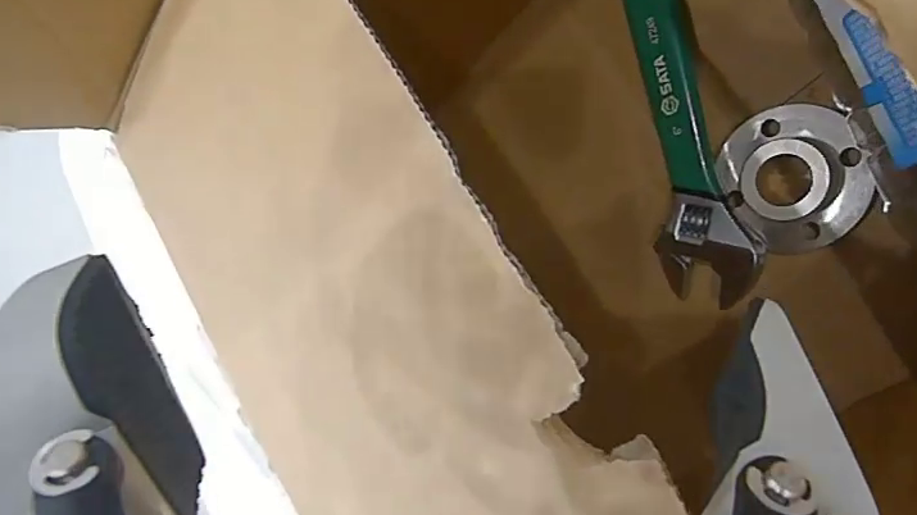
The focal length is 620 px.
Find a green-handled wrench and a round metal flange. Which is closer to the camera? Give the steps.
Green-handled wrench: pixel (699, 228), depth: about 25.1 cm
Round metal flange: pixel (813, 135), depth: about 22.2 cm
Comparison: 22.2 < 25.1
Closer to the camera: round metal flange
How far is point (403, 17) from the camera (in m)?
0.252
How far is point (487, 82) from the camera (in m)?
0.308
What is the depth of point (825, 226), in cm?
22.6
